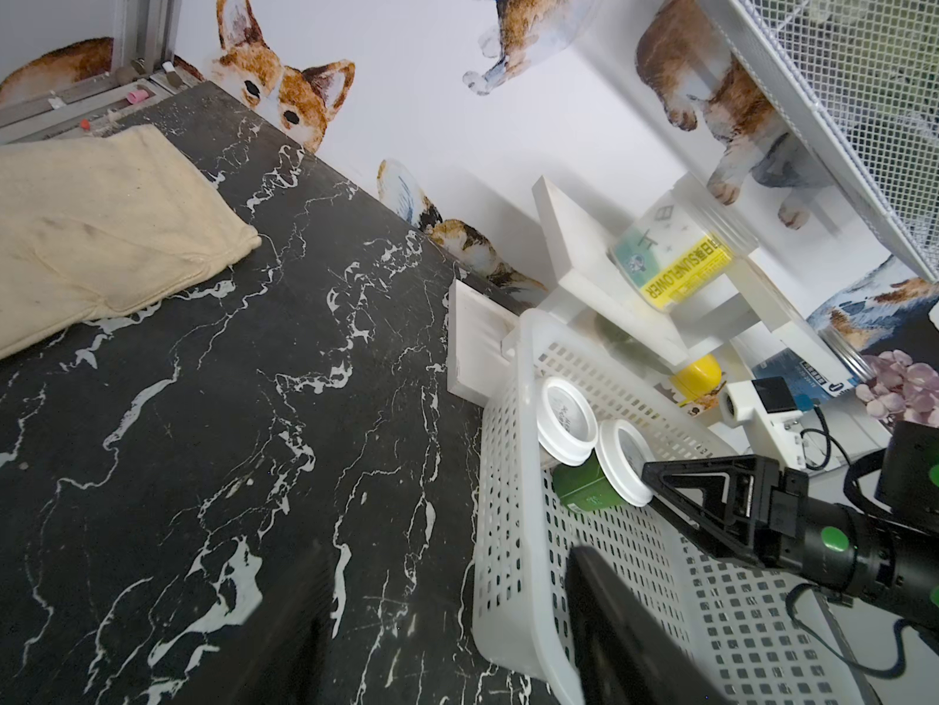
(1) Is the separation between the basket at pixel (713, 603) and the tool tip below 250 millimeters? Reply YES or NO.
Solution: NO
